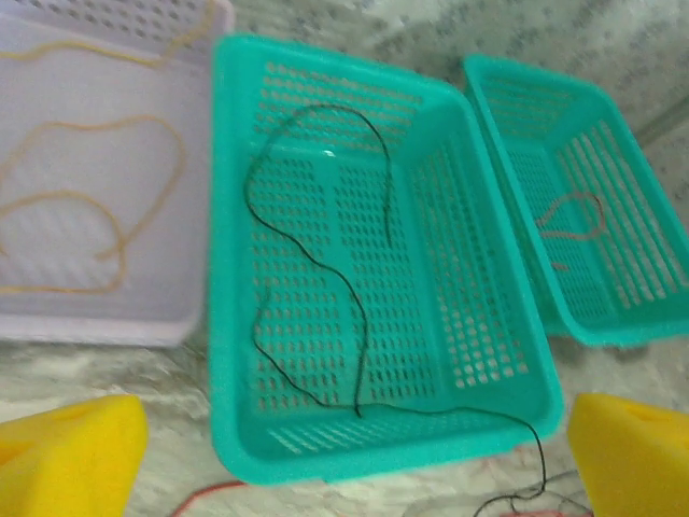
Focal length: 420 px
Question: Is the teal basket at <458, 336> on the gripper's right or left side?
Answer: right

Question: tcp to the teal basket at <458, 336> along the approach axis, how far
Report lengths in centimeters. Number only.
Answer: 27

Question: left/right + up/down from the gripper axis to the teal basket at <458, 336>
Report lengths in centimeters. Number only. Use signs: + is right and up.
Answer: (10, -17)

